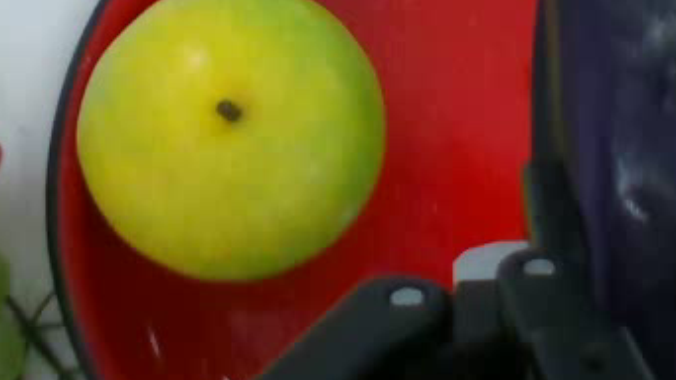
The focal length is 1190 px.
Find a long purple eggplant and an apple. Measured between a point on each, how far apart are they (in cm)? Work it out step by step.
Long purple eggplant: at (639, 38), depth ≈ 16.6 cm
Apple: at (230, 133), depth ≈ 30.6 cm
Offset across the image ≈ 8.5 cm
Depth offset = 30.6 - 16.6 = 14.0 cm
Total distance = √(offset across the image² + depth offset²) = √(8.5² + 14.0²) = 16.4 cm
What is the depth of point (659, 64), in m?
0.165
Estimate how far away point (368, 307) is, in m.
0.142
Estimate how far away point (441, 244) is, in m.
0.361
